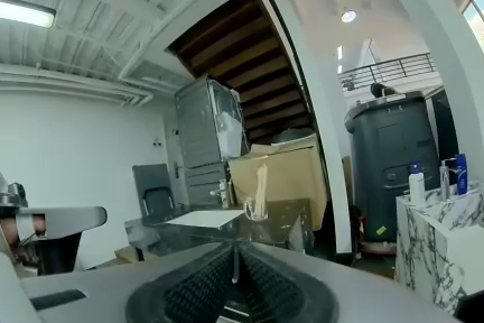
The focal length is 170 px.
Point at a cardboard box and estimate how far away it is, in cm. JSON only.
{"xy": [296, 176], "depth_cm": 85.9}
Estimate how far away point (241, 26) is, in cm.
170.7
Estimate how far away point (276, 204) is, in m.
0.85
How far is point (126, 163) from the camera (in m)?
2.50
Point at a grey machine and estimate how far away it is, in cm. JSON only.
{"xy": [208, 113], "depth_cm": 149.2}
